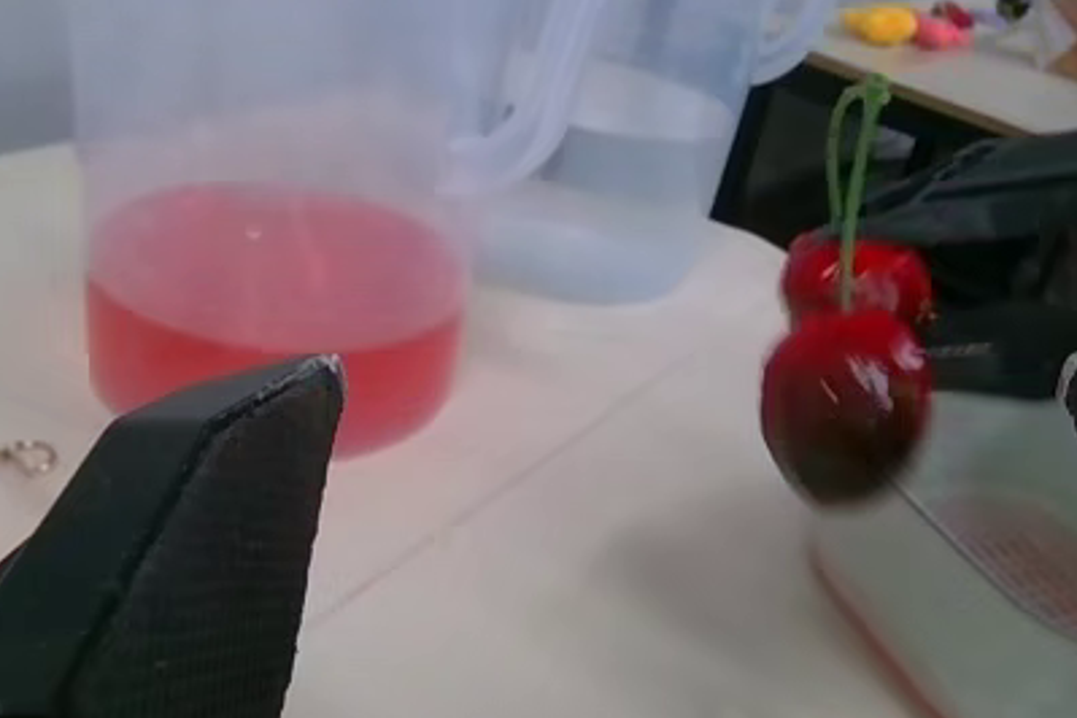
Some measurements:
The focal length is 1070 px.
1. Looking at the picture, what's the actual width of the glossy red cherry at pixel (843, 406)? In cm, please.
About 2.5 cm.
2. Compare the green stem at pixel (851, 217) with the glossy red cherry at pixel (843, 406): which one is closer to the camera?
The glossy red cherry.
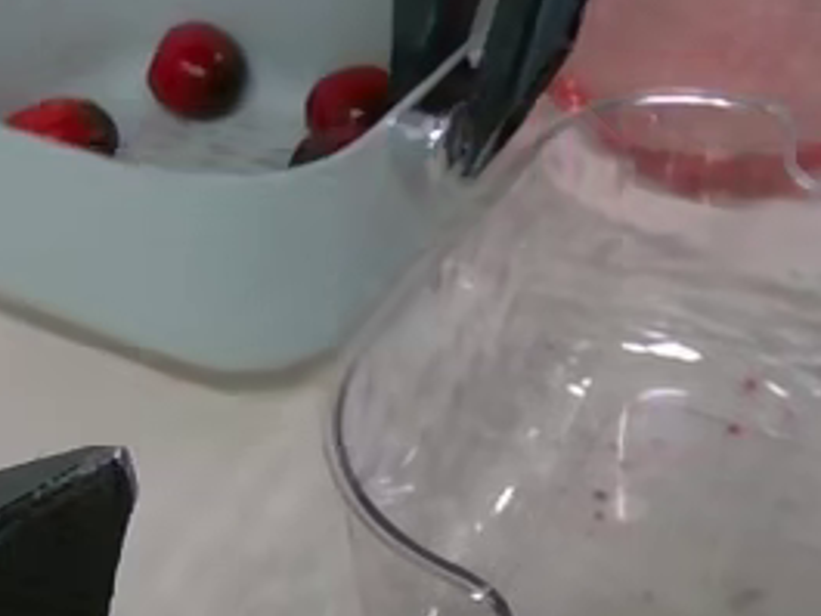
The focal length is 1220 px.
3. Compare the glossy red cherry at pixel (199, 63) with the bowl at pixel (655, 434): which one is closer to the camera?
The bowl.
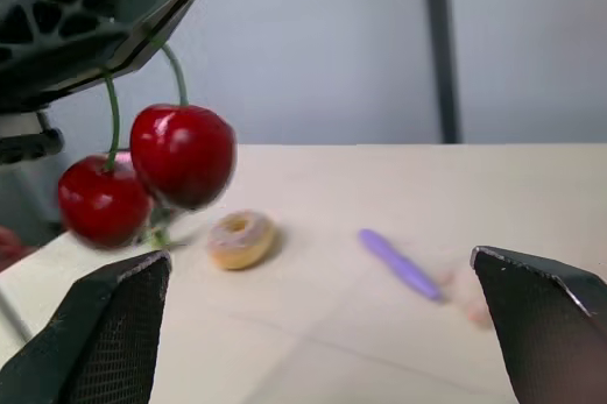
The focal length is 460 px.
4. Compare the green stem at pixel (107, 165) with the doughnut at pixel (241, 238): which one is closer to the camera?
The green stem.
